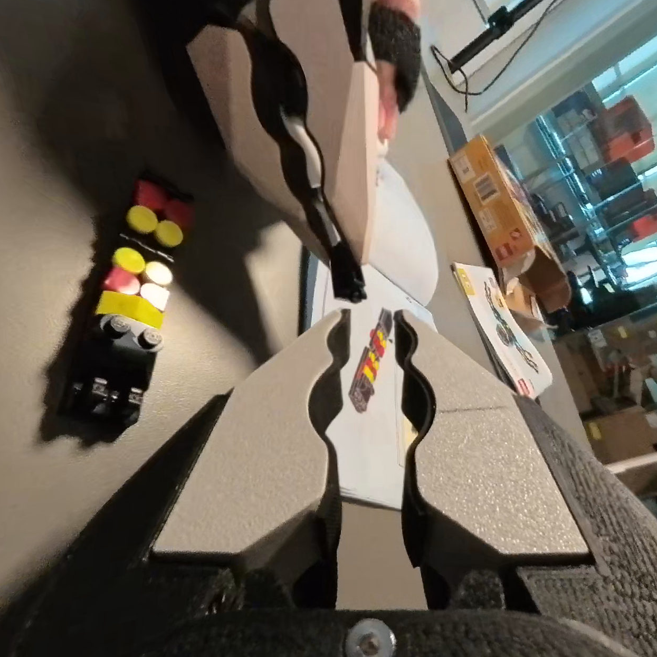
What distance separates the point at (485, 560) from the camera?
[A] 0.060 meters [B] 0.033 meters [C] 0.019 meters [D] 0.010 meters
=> [A]
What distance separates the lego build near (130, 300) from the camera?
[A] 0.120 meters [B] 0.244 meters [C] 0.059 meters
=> [A]
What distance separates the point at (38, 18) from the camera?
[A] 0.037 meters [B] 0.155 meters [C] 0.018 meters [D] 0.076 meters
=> [B]
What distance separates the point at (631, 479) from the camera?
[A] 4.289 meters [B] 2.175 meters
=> [B]
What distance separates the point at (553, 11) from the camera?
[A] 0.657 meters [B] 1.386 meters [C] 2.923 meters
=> [C]
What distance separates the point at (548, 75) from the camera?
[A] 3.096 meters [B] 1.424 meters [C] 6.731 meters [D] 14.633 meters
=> [A]
